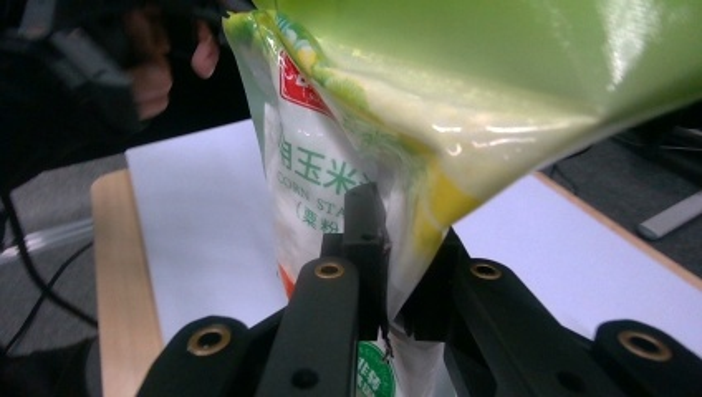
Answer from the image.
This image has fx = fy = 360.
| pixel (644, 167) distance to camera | 156.2 cm |
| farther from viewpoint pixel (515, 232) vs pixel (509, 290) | Pixel (515, 232) |
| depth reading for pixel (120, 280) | 39.6 cm |
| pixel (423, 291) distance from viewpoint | 7.8 cm |
